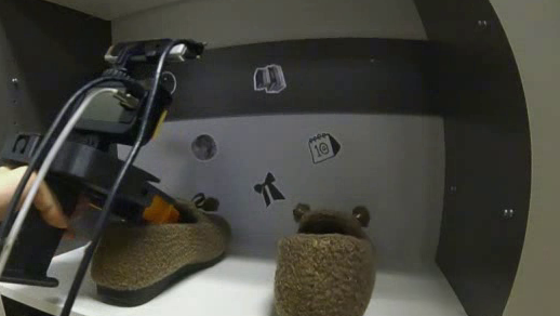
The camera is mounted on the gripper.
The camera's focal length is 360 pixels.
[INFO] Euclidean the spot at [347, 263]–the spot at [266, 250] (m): 0.26
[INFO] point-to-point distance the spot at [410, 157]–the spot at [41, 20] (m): 0.55
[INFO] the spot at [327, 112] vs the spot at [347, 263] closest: spot at [347, 263]
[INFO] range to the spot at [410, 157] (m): 0.45
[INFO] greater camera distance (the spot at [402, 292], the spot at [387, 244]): spot at [387, 244]
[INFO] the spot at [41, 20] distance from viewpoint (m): 0.38
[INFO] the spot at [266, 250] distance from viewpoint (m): 0.46
